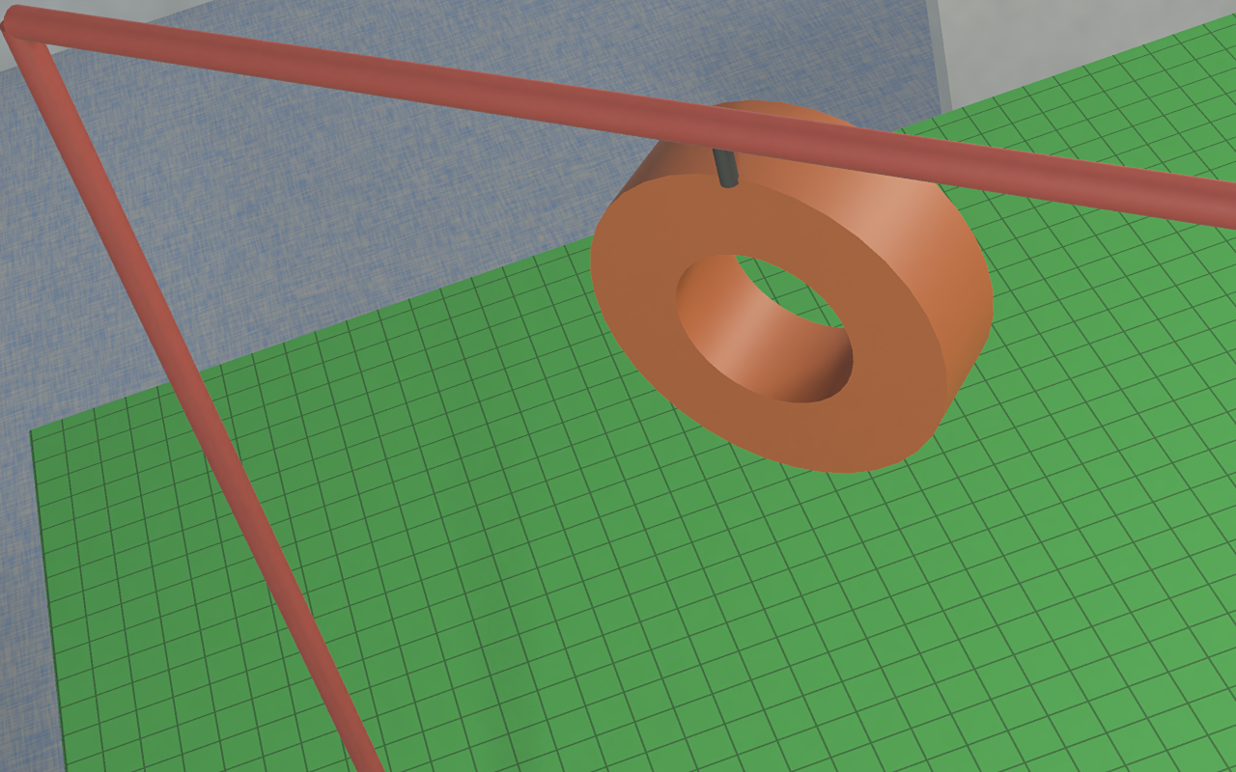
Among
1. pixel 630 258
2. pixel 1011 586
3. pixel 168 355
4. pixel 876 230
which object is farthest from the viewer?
pixel 1011 586

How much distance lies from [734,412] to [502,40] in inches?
93.59

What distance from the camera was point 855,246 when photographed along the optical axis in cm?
33.6

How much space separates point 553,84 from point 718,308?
54 millimetres

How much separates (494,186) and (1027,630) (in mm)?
1749

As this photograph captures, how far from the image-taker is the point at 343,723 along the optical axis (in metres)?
0.533

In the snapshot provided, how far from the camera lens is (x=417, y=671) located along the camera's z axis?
85.1 centimetres

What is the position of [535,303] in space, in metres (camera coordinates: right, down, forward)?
(-0.037, -0.037, 0.995)

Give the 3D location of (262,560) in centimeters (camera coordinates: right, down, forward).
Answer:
(-7.9, 3.9, 49.4)

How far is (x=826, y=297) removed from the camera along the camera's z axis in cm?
34.8

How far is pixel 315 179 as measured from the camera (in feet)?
8.480

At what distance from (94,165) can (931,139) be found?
17.8 centimetres

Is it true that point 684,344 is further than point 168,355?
No

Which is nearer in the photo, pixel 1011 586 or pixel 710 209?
pixel 710 209

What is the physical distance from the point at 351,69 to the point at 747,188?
0.070 metres

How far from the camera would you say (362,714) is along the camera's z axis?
842 mm

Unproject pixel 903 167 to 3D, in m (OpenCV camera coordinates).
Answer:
(0.041, -0.031, 0.316)

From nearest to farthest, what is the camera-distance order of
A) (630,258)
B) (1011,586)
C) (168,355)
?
(630,258)
(168,355)
(1011,586)

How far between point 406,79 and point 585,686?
0.499 m

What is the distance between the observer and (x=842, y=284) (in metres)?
0.344

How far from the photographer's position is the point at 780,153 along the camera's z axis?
326 mm

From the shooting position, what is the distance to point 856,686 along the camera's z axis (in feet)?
2.630
